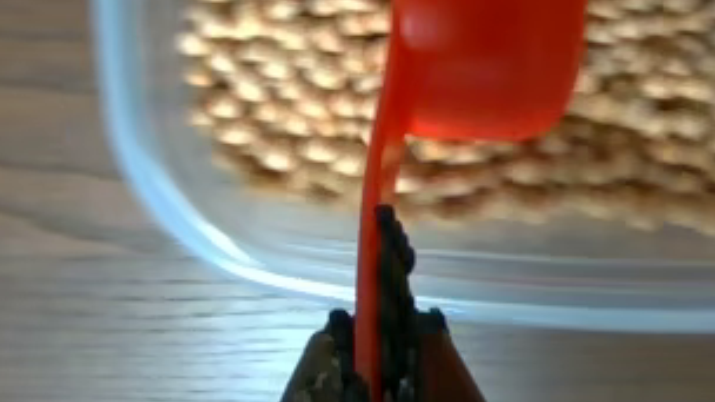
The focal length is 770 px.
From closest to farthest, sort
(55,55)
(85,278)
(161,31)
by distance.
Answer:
1. (161,31)
2. (55,55)
3. (85,278)

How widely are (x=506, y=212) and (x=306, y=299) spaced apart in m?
0.092

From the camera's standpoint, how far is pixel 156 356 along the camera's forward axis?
0.244m

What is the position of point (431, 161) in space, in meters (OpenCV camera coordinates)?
(0.015, -0.008, 0.156)

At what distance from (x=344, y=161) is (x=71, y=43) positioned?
0.106m

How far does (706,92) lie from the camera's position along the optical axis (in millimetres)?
148

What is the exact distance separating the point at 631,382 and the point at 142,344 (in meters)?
0.146

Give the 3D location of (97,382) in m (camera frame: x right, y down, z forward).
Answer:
(-0.083, 0.057, 0.250)

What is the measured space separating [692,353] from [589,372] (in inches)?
1.13

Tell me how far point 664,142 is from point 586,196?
19 millimetres

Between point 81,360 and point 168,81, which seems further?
point 81,360

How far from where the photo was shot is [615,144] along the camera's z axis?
155mm

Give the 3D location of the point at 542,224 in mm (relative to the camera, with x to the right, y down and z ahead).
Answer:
(37, 4, 154)

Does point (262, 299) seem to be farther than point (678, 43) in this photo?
Yes

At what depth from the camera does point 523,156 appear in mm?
156

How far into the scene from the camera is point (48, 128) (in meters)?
0.225

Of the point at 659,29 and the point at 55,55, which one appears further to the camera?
the point at 55,55

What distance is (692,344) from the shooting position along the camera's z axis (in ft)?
0.715

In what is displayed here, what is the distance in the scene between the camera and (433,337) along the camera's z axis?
0.087 m

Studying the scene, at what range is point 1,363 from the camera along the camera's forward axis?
0.831 feet

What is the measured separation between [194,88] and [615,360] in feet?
0.474

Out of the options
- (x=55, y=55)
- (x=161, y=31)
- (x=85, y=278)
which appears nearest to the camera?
(x=161, y=31)

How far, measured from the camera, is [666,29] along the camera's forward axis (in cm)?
14.5
